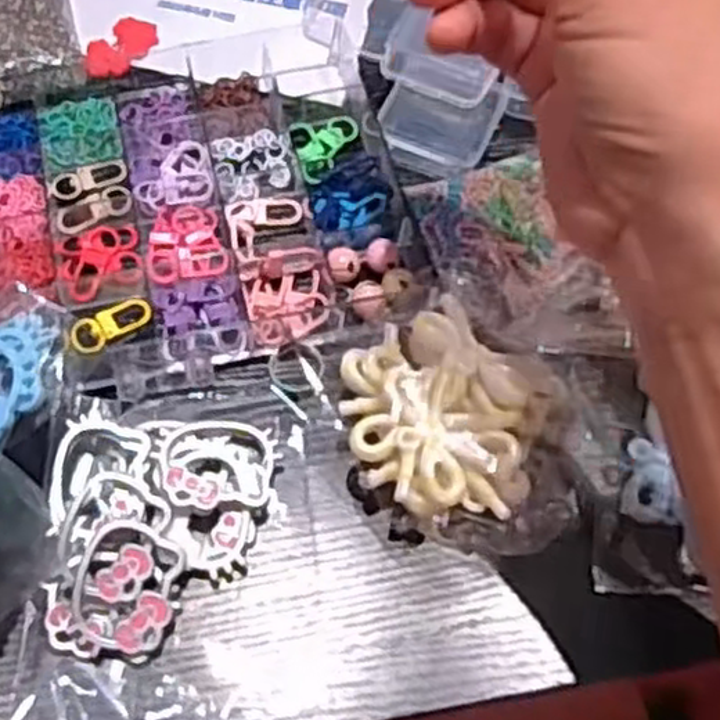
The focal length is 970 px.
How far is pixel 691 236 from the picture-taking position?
24.4cm

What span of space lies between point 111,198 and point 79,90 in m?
0.059

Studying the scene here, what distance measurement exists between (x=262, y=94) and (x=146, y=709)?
0.249 meters

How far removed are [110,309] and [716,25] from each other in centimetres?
23.1

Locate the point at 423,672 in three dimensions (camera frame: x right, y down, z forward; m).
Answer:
(0.018, 0.098, 0.330)

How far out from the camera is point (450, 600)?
1.110 ft

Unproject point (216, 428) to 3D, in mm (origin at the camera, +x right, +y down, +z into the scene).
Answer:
(-52, 24, 346)

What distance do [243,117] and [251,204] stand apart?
1.82 inches

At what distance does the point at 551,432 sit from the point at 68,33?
0.880 ft

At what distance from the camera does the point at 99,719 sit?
0.309 metres

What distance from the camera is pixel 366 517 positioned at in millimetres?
347

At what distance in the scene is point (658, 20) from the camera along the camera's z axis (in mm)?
230

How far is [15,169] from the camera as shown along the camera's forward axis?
0.388m

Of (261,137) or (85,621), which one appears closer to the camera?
(85,621)

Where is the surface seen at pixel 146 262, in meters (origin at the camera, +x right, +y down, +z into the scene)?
(-0.085, -0.039, 0.373)

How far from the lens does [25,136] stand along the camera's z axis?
0.392 metres

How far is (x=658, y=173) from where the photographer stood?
0.241 m

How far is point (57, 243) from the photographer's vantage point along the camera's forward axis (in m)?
0.376

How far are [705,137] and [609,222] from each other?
33 millimetres

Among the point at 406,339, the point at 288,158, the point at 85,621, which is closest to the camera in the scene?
the point at 85,621

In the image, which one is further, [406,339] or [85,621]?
[406,339]

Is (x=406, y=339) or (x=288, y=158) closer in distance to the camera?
(x=406, y=339)

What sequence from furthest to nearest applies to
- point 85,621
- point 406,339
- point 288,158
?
point 288,158, point 406,339, point 85,621
